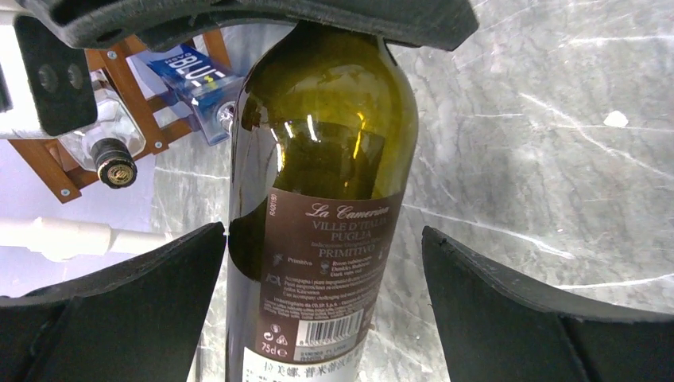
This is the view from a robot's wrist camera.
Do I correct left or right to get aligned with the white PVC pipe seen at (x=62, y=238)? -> left
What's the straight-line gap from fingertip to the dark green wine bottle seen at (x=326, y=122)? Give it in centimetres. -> 5.5 cm
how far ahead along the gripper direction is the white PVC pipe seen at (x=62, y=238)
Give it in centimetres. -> 9.4 cm
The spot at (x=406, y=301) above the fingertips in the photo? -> no
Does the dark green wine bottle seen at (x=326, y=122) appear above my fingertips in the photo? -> yes
